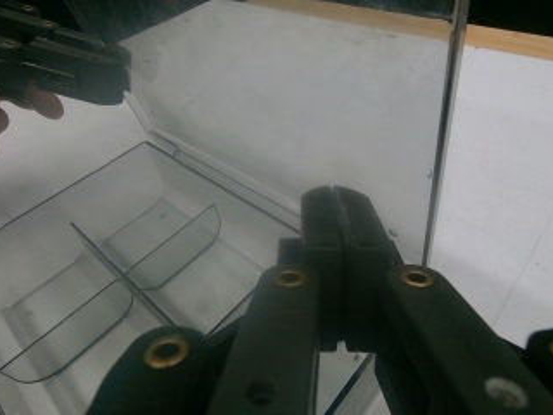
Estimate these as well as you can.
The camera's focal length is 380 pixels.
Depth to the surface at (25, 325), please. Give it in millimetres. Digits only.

205

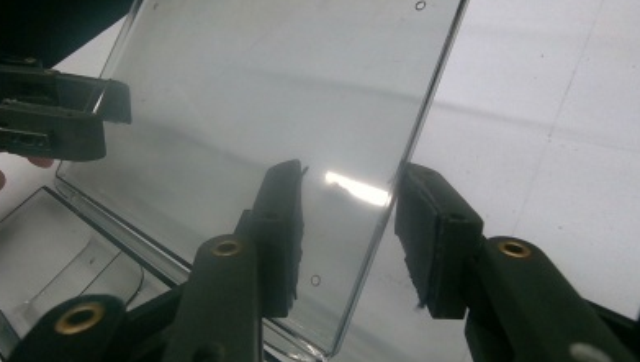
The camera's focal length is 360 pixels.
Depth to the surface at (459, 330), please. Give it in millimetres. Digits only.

129

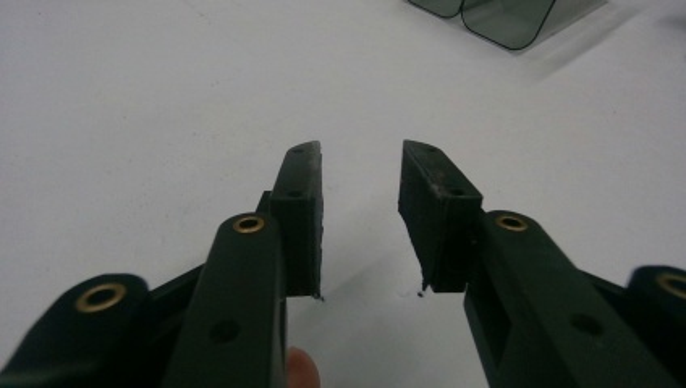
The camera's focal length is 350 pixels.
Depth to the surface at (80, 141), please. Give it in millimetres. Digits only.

159

